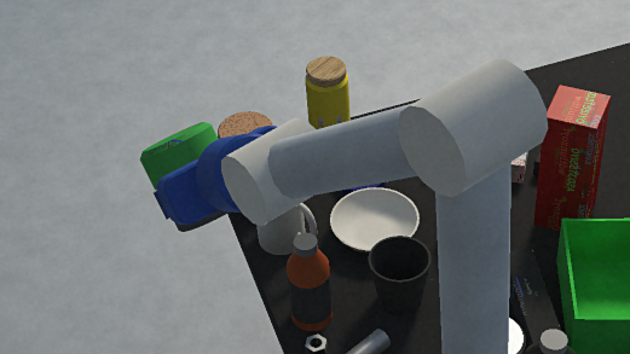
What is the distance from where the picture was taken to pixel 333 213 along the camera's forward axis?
168.3 centimetres

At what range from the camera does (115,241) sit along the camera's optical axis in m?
2.74

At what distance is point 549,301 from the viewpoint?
1.53 m

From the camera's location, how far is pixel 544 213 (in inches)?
65.44

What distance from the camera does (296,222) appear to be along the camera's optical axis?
164.4 centimetres

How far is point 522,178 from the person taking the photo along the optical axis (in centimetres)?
174.0

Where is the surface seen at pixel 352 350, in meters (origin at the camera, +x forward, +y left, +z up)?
(1.511, -0.048, -0.221)

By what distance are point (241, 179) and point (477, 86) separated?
282mm

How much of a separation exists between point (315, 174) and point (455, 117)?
0.630 ft

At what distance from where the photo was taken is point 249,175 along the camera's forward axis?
97.6 cm

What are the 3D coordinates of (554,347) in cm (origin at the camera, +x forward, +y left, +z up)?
(135.0, -27.0, -19.2)

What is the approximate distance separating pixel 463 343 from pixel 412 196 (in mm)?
846

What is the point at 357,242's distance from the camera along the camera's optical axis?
66.01 inches

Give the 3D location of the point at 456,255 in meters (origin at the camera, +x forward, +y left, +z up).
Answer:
(0.845, -0.100, -0.055)

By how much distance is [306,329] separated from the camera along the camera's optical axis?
1.57 metres
